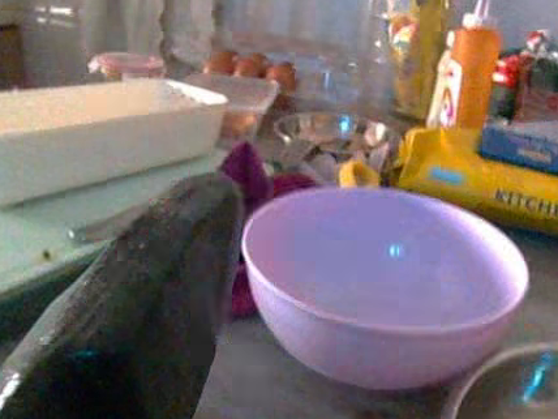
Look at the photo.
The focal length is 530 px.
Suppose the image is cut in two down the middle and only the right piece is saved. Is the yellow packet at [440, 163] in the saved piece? yes
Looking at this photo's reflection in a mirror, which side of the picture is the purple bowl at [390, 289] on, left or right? left
